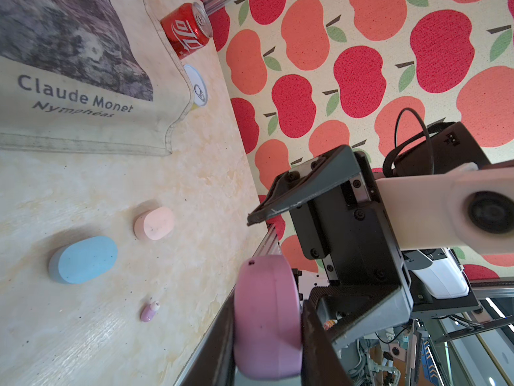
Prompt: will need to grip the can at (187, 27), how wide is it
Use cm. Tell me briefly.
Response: The breadth of the can at (187, 27) is about 8.1 centimetres.

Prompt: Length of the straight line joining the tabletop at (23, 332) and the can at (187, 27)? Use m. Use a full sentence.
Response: Taking depth into account, the tabletop at (23, 332) and the can at (187, 27) are 0.429 metres apart.

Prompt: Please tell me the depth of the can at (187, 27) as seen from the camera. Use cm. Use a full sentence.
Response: The estimated depth of the can at (187, 27) from the camera is 38.2 centimetres.

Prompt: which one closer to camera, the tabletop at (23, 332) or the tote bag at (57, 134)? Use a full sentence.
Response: For the tabletop at (23, 332) versus the tote bag at (57, 134), closer to the camera is the tabletop.

